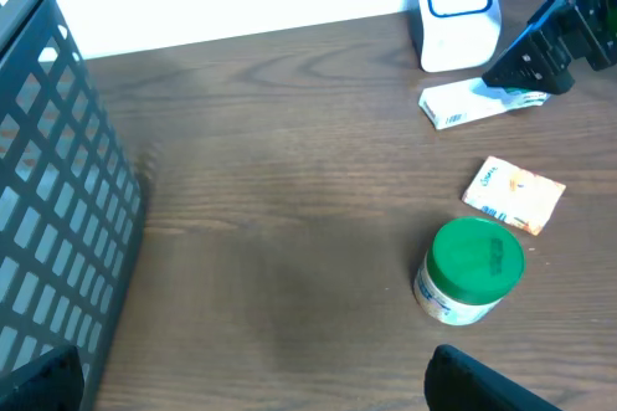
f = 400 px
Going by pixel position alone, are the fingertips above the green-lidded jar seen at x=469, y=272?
No.
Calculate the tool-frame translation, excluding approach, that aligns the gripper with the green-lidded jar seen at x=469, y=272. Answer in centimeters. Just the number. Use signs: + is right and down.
[16.2, 9.1]
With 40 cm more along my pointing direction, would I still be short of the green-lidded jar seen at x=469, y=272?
No.
